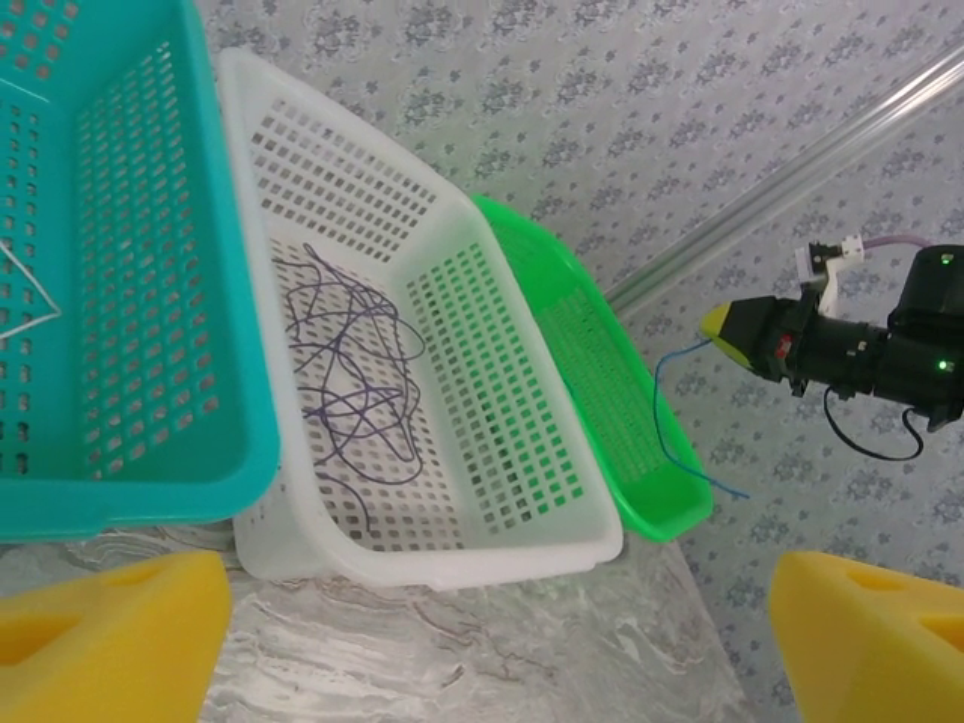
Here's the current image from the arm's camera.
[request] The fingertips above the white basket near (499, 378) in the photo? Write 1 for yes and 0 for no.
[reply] 0
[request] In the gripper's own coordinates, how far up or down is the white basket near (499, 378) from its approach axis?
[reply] 5.8 inches down
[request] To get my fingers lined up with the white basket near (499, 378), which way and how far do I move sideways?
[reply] 0.1 inches right
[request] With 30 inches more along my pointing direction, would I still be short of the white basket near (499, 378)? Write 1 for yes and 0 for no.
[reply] 0
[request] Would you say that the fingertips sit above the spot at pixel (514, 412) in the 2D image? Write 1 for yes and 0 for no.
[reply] 0
